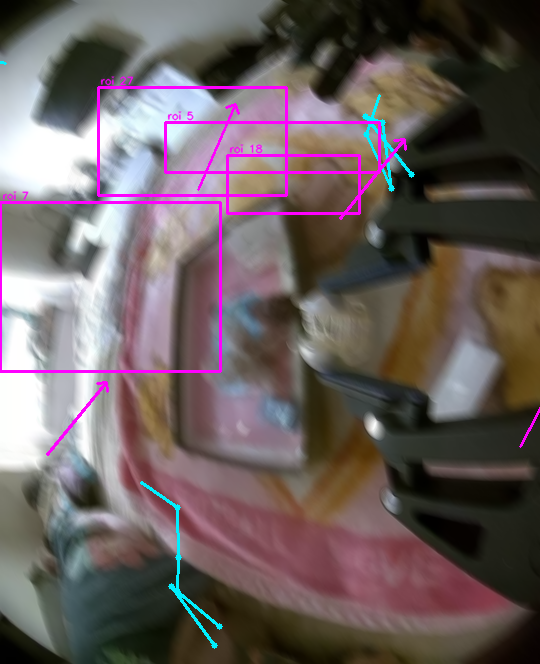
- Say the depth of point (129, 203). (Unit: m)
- 1.023 m
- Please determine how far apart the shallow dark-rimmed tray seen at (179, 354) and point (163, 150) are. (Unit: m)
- 1.707 m
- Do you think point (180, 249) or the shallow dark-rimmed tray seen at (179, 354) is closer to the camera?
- The shallow dark-rimmed tray seen at (179, 354)
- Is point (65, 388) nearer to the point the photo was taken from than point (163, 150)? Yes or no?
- No
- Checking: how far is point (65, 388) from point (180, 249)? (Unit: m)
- 2.462 m
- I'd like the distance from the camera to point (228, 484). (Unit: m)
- 0.298 m
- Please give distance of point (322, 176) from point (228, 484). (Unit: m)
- 0.425 m
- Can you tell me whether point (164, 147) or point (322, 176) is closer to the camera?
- Point (322, 176)
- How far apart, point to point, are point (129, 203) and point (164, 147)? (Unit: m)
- 0.695 m
